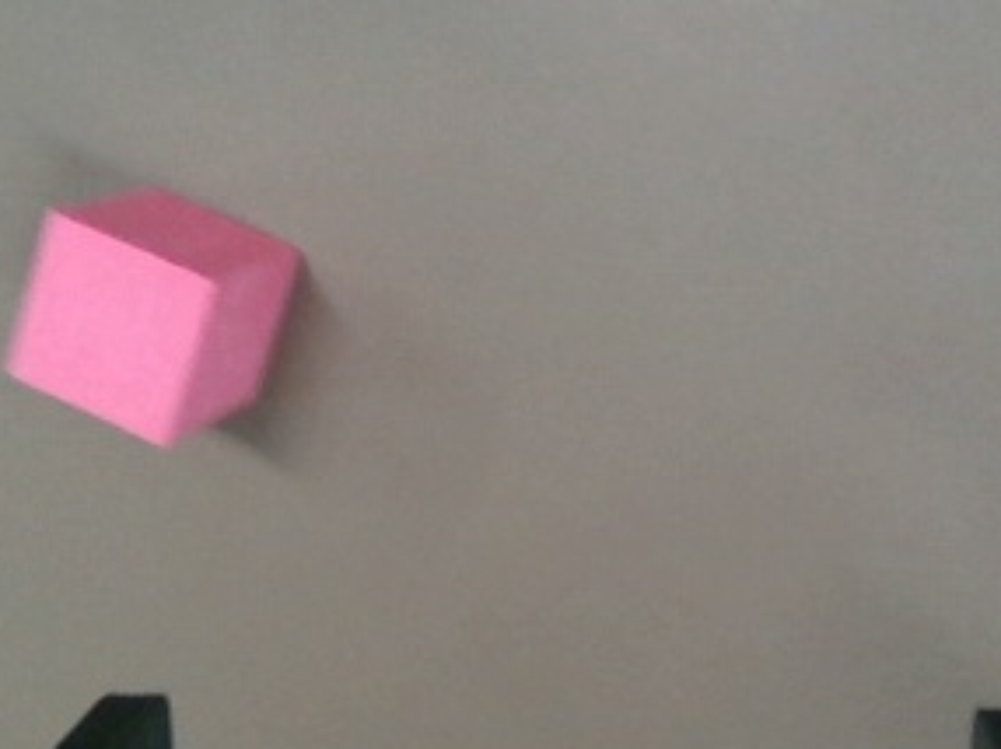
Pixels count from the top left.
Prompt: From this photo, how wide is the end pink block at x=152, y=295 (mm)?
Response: 82

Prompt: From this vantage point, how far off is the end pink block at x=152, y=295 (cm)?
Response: 42.4

